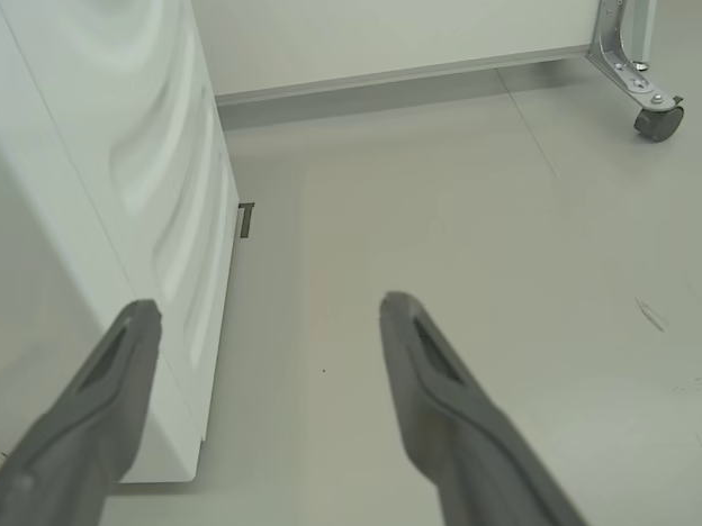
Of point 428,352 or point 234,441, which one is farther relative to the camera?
point 234,441

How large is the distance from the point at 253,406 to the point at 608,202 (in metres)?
0.511

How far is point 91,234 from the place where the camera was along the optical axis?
0.322 metres

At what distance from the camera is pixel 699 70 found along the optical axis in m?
0.974

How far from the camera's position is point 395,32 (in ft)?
2.868

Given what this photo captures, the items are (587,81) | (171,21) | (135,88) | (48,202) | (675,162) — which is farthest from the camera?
(587,81)

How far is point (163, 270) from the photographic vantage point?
0.446 metres

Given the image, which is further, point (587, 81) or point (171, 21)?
point (587, 81)

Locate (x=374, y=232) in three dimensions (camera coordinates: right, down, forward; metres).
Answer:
(0.030, -0.040, 0.754)

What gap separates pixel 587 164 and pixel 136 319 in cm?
81.9

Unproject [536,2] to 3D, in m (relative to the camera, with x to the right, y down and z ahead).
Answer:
(0.277, -0.392, 0.871)

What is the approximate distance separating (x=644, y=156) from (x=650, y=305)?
28.2 centimetres

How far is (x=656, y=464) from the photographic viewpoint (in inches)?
20.02

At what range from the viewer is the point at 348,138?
92.7 centimetres

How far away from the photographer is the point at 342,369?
0.599 meters

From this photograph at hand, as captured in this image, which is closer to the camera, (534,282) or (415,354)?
(415,354)

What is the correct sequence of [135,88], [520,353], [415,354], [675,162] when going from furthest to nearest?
[675,162] > [520,353] > [135,88] > [415,354]

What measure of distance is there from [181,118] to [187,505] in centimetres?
35.9

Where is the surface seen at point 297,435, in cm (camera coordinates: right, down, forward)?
(-5.1, 16.6, 54.5)

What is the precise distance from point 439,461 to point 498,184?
753 millimetres

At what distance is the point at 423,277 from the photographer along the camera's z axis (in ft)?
2.252

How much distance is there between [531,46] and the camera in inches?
36.20

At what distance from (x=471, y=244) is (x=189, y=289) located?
1.209 feet
